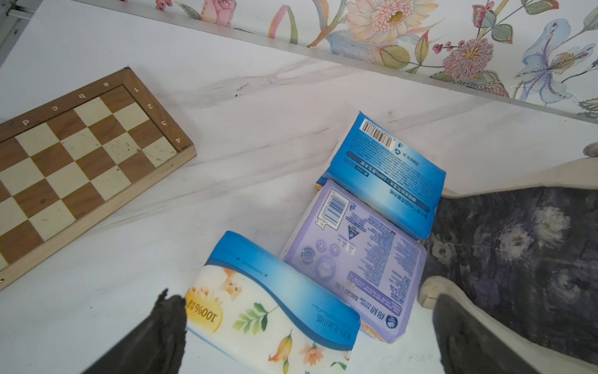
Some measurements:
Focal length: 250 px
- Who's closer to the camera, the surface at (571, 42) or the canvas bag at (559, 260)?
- the canvas bag at (559, 260)
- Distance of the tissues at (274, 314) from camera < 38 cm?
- yes
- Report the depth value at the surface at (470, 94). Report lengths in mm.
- 462 mm
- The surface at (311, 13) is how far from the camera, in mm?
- 383 mm
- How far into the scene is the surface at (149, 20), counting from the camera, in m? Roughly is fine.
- 0.36 m
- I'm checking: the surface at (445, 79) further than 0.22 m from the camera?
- yes
